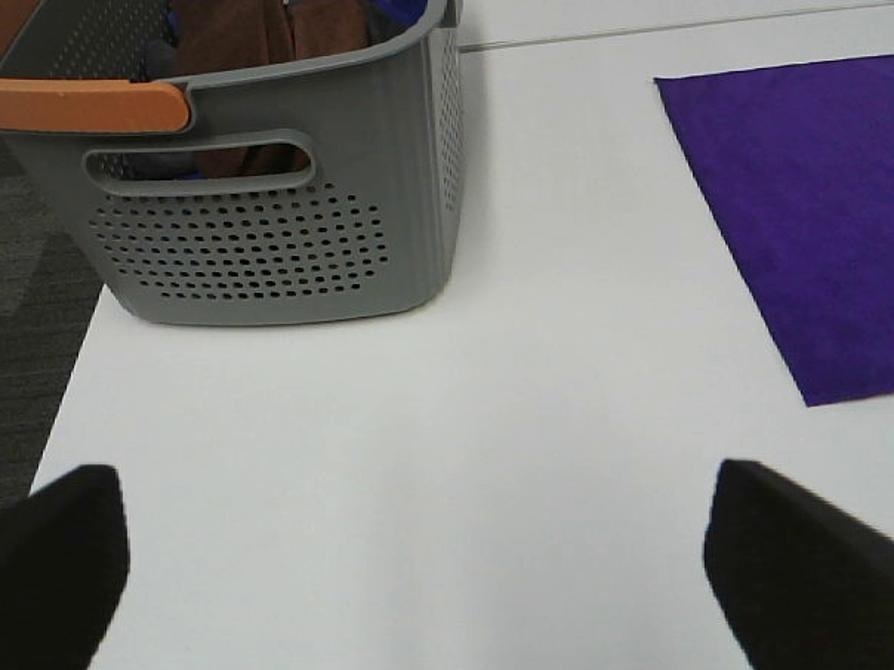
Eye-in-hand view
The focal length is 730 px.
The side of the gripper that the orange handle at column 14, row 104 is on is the left.
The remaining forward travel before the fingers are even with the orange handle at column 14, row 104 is 269 mm.
